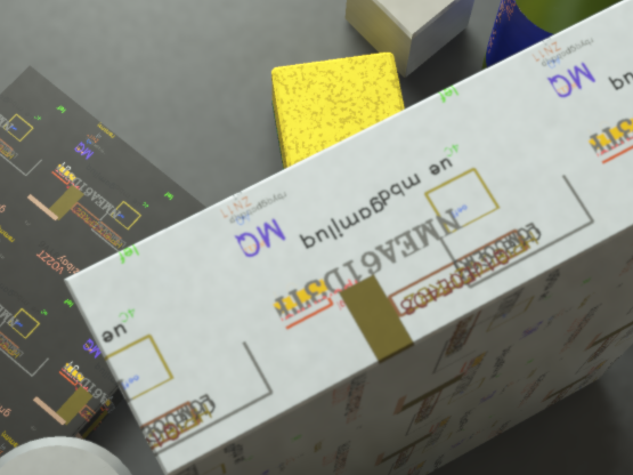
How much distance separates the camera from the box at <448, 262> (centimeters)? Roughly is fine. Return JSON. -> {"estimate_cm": 33}
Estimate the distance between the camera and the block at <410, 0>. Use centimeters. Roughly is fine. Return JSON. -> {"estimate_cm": 65}
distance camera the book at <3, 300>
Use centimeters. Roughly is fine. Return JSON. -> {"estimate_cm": 62}
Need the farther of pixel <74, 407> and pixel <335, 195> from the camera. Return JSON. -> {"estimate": "pixel <74, 407>"}
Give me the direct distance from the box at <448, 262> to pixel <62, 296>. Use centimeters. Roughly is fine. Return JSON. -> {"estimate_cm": 32}
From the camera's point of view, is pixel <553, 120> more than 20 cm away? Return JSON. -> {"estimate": true}
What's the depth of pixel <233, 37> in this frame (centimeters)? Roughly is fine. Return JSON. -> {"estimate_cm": 69}
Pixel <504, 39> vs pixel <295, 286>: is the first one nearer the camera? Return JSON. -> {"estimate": false}
